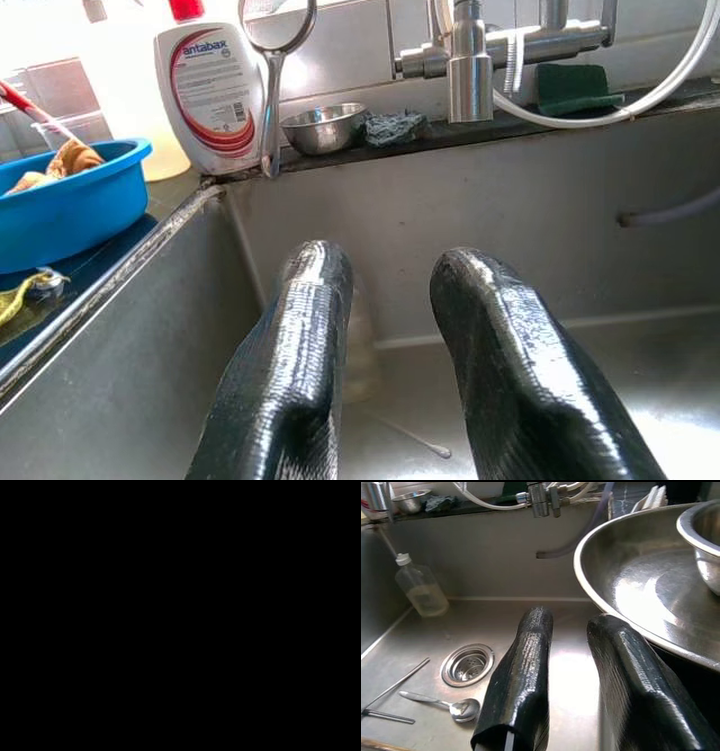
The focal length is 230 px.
How much farther from the viewer is the spoon near (446,703) than the point at (684,633)? Use centimetres.
Answer:
27.1
Give the depth of the point at (660,491) relative to the camera. Use centimetres.
Answer:
24.3
Is the point at (402,610) further back in the scene than the point at (366,626)? (Y/N)
Answer:
Y
Give me the depth of the point at (680,605). Use centimetres.
Answer:
14.8
